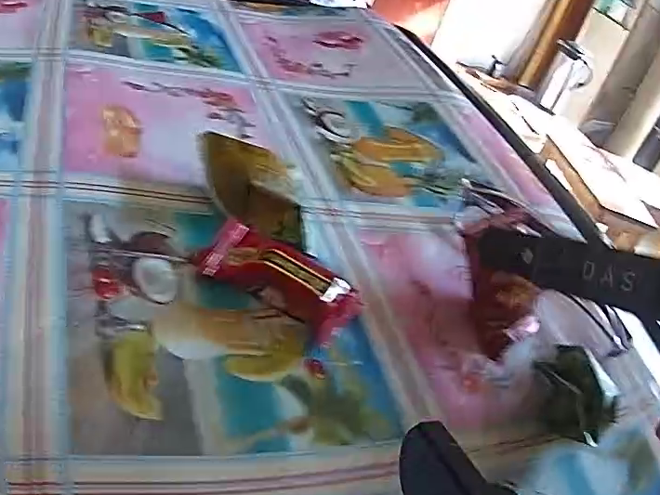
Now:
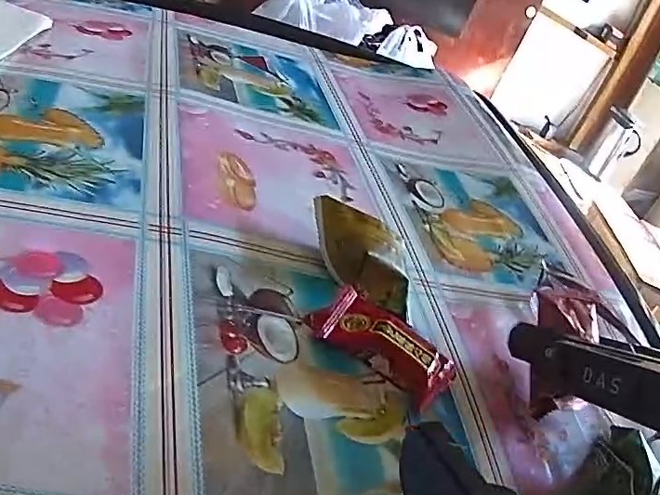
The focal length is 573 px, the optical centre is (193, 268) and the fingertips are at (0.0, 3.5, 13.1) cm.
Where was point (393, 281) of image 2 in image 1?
[284, 210]
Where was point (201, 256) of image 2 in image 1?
[76, 206]
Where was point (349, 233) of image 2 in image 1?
[233, 165]
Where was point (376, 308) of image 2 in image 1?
[267, 240]
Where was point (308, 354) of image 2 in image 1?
[191, 293]
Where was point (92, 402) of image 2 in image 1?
out of view
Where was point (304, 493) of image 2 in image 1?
[185, 438]
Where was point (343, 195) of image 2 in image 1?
[239, 133]
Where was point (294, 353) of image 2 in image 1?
[174, 293]
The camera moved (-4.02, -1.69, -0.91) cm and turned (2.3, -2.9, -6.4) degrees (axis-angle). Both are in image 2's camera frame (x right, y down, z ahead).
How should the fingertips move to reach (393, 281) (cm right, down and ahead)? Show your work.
In image 1: (284, 210)
Lens distortion: too large to triangulate
Depth by eye ≈ 27.0 cm
Right of the camera ≈ 9.9 cm
Down from the camera ≈ 0.6 cm
From the fingertips = (right, down, depth) - fingertips = (9.9, 0.6, 27.0) - (0.0, 3.5, 13.1) = (9.9, -2.9, 13.9) cm
If I closed now, would that point be between the fingertips? no
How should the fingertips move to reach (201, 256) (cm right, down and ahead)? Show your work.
In image 1: (76, 206)
Lens distortion: small
Corrected for the turn = (76, 206) rotated by (-2.3, 2.9, 6.4) degrees = (113, 219)
Parallax in x = 113 - 201 = -88 px
Pixels from centre = 113 - 193 = -80 px
Depth = (focal length × move right - pixels from centre × move ahead) / parallax = (573 × (-4.02) - (-80) × (-0.91)) / (-88) = (-2303.46 - 72.8) / (-88) = -2376.26 / (-88) = 27.0 cm
Right of the camera = (x - centre x) × depth / focal length = (201 - 193) × 27.0 / 573 = 0.4 cm
Down from the camera = (y - centre y) × depth / focal length = (256 - 268) × 27.0 / 573 = -0.6 cm
From the fingertips = (right, down, depth) - fingertips = (0.4, -0.6, 27.0) - (0.0, 3.5, 13.1) = (0.4, -4.1, 13.9) cm
If I closed now, would that point be between the fingertips? no
